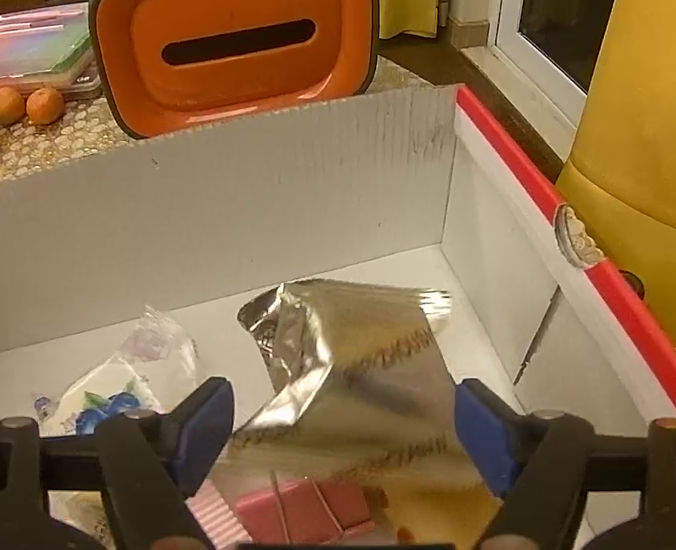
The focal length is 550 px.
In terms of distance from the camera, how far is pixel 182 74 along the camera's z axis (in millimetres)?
339

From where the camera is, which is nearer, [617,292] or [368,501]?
[617,292]

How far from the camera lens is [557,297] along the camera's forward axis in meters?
0.21

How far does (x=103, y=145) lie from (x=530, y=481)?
413 millimetres

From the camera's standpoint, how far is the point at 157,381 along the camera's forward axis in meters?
0.22

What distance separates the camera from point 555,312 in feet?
0.69

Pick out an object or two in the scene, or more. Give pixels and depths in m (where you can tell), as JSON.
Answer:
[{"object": "box", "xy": [178, 226], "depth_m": 0.258}, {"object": "silver foil pouch", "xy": [352, 362]}]

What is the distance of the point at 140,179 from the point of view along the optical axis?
23.2 centimetres

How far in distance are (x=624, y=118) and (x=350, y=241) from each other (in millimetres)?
198

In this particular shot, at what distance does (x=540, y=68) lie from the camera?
126.9cm

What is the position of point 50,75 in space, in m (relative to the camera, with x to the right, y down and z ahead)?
(-0.252, -0.172, 0.423)

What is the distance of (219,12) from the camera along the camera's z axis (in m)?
0.32

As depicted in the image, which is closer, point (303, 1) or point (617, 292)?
point (617, 292)

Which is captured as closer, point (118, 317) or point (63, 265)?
point (63, 265)

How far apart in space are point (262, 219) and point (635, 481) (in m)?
0.22

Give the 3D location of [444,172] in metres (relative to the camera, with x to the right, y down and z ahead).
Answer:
(0.054, -0.052, 0.281)

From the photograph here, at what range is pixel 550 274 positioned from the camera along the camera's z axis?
20.6 centimetres

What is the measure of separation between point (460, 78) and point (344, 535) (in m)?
1.33
